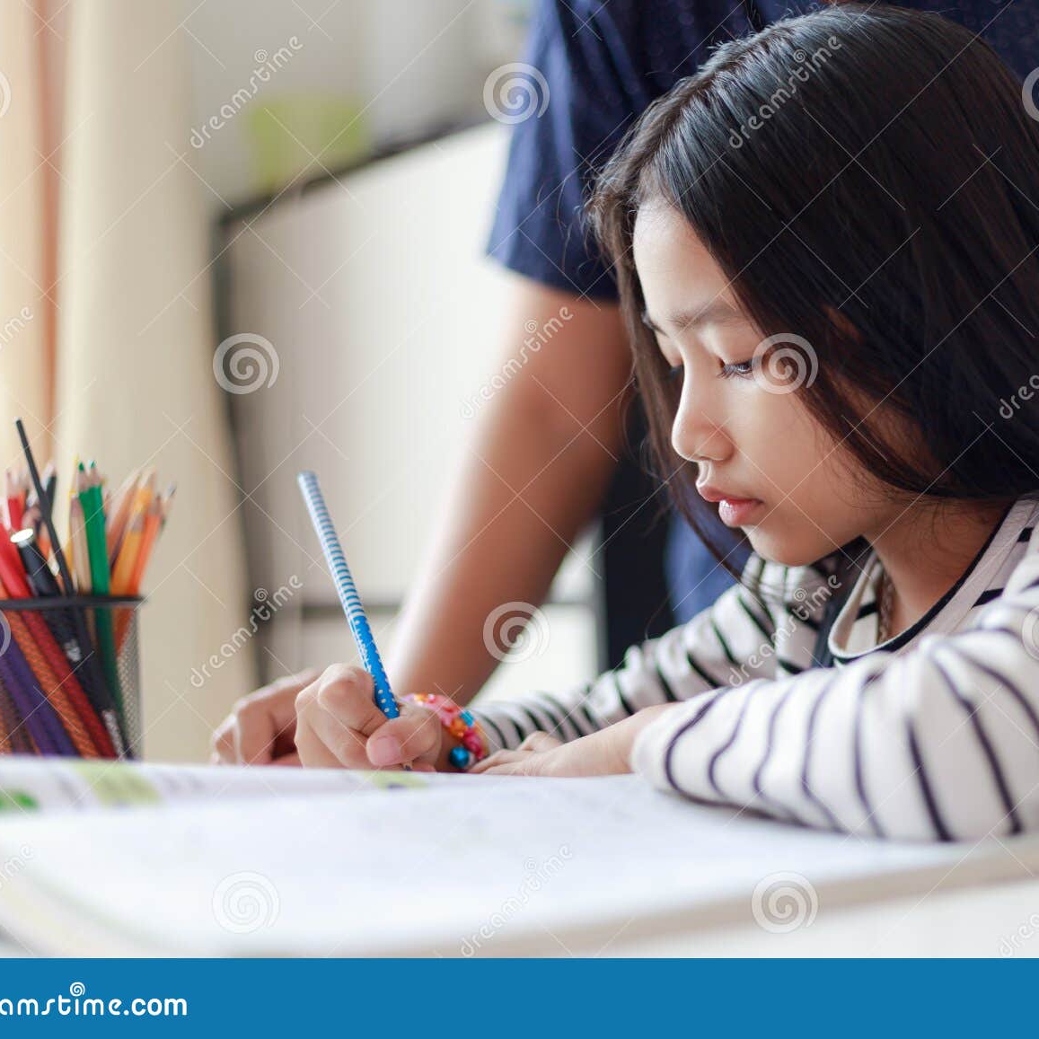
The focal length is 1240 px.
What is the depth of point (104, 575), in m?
0.681
